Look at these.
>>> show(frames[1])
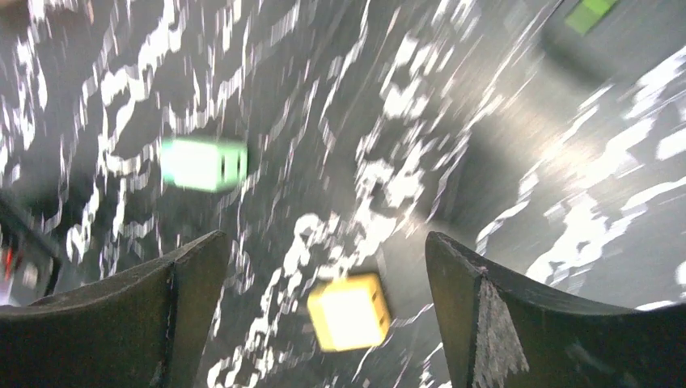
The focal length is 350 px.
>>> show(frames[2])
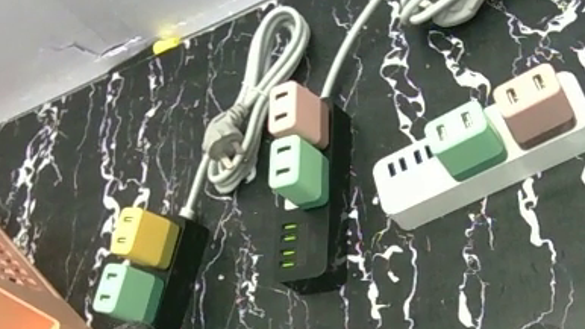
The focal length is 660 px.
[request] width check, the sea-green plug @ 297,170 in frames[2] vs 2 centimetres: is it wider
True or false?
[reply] true
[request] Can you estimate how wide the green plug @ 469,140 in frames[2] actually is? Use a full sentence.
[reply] To fit around the green plug @ 469,140 in frames[2], the fingers should spread 4.2 centimetres.
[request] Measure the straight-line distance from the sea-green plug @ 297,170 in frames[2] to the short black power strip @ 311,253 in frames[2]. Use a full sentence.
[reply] distance from the sea-green plug @ 297,170 in frames[2] to the short black power strip @ 311,253 in frames[2] is roughly 6.6 centimetres
